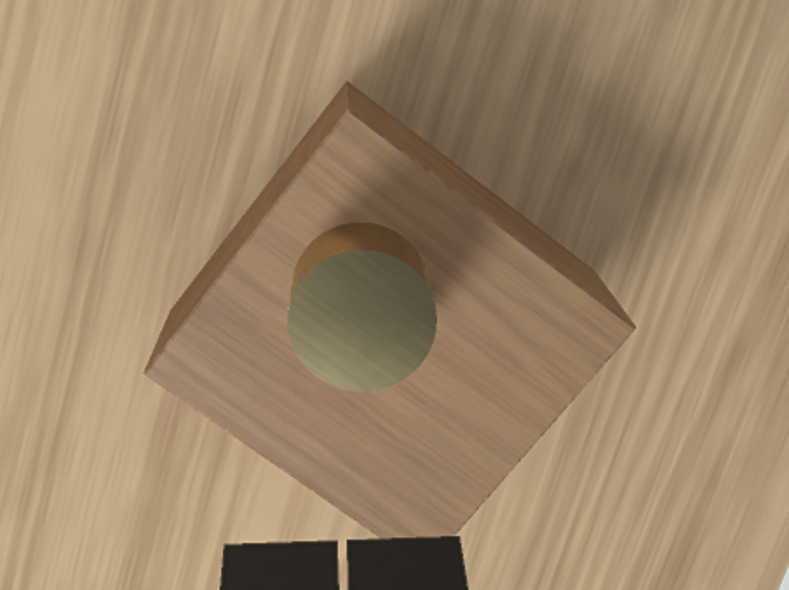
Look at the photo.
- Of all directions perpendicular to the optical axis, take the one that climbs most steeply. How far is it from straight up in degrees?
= 72
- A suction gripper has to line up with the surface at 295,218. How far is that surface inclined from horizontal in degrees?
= 0
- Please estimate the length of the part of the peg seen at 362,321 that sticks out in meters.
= 0.02
